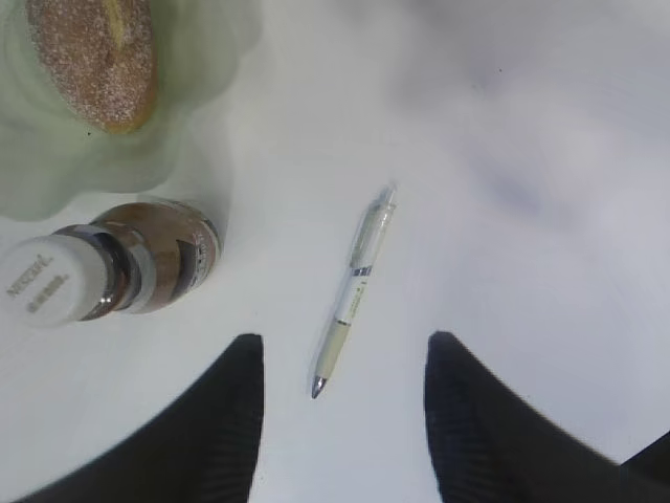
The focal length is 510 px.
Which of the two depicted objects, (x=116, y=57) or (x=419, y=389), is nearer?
(x=116, y=57)

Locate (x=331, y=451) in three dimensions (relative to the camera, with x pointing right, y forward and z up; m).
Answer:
(-0.003, 0.349, -0.146)

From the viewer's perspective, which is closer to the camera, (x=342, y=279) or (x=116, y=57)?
(x=116, y=57)

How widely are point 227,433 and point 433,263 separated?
0.271 m

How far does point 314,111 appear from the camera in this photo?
337mm

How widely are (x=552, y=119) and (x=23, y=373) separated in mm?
384

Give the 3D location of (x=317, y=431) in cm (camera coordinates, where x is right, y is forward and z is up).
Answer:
(-1.2, 34.8, -13.2)

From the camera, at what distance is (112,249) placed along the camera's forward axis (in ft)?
0.646

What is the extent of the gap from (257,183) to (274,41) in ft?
0.304

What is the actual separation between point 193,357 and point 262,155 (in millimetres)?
141

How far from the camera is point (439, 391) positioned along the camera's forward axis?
105 mm

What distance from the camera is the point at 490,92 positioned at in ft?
1.115

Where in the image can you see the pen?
(354, 292)

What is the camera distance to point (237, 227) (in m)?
0.339

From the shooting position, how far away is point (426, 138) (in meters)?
0.340

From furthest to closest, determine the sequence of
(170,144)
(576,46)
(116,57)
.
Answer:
(576,46) → (170,144) → (116,57)

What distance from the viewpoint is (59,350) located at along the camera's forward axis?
33.9cm

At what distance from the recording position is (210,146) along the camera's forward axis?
33.6 centimetres
